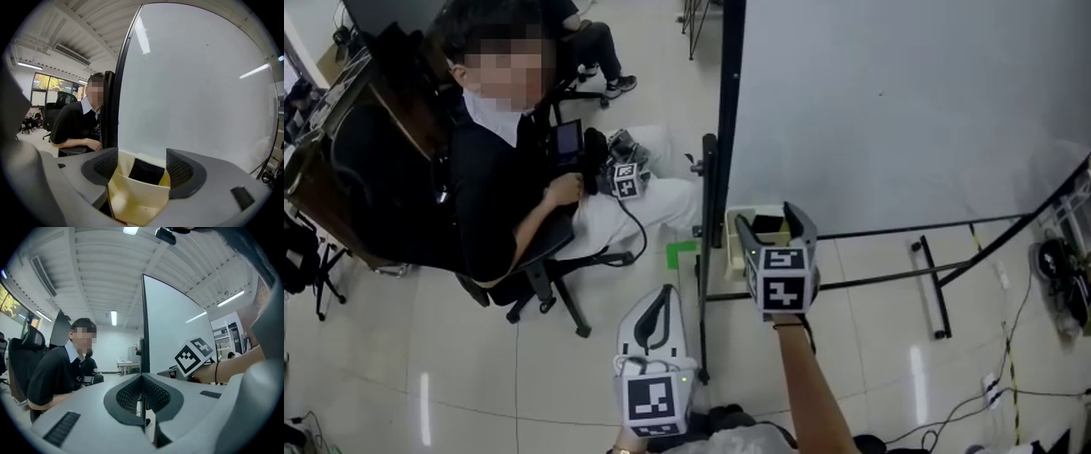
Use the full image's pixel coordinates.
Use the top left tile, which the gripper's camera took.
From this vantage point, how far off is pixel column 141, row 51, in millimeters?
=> 127 millimeters
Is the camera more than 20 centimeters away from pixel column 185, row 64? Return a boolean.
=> false
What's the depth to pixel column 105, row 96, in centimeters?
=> 13.1 centimeters
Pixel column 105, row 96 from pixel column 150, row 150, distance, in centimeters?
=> 15.0 centimeters
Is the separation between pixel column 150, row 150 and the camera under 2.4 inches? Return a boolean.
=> false
